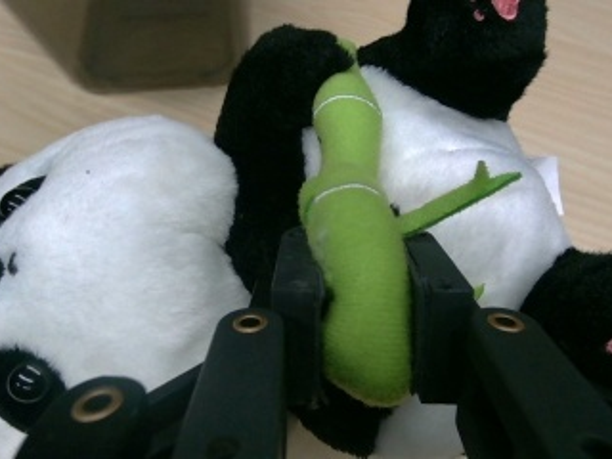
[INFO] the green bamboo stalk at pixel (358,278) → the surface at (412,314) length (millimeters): 13
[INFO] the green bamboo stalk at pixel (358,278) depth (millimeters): 81
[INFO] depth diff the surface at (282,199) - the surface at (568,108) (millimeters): -130
